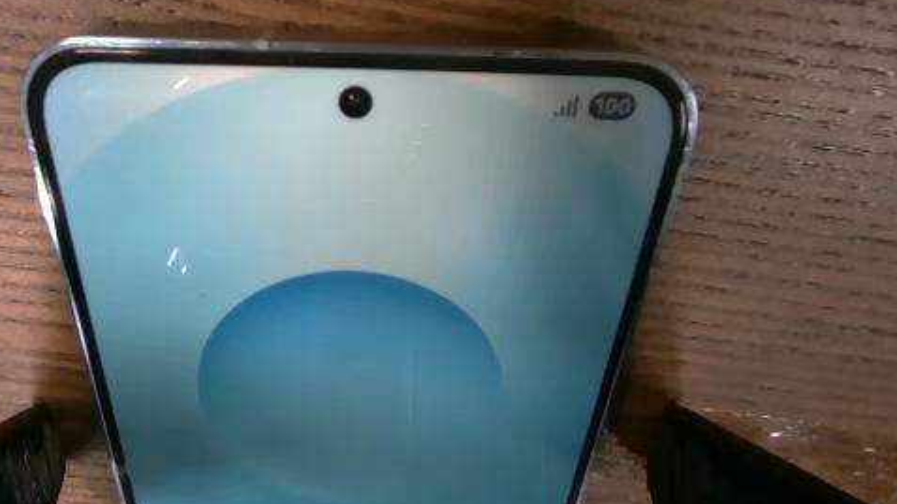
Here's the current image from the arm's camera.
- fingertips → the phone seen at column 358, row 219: 1.7 in
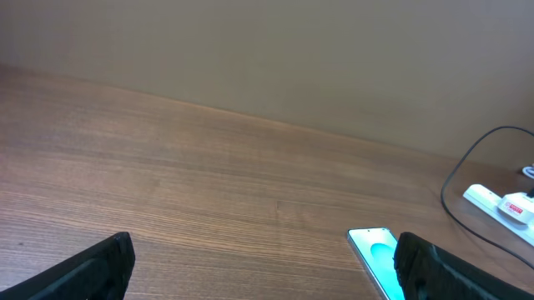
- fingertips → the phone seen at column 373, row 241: 11.9 in
